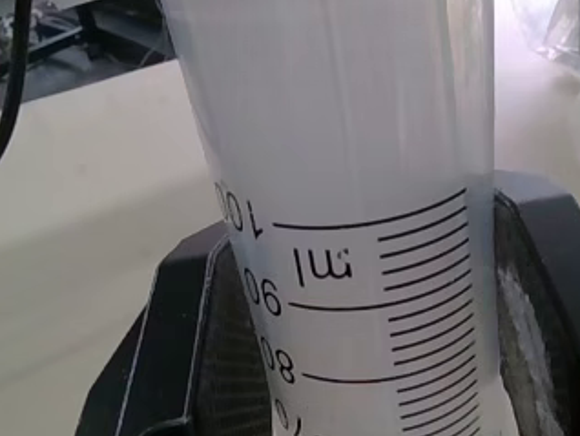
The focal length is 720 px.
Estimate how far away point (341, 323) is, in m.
0.081
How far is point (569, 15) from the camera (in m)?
0.450
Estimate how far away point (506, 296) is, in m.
0.084
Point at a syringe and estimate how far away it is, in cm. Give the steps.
Pixel: (345, 214)
Endpoints: (207, 157), (492, 133)
Span in pixels = sqrt((492 - 207)^2 + (157 - 133)^2) = 286 px
Real span ≈ 3.2 cm
Distance = focal length * real span / span in pixels = 720 * 3.2 / 286 = 8.1 cm
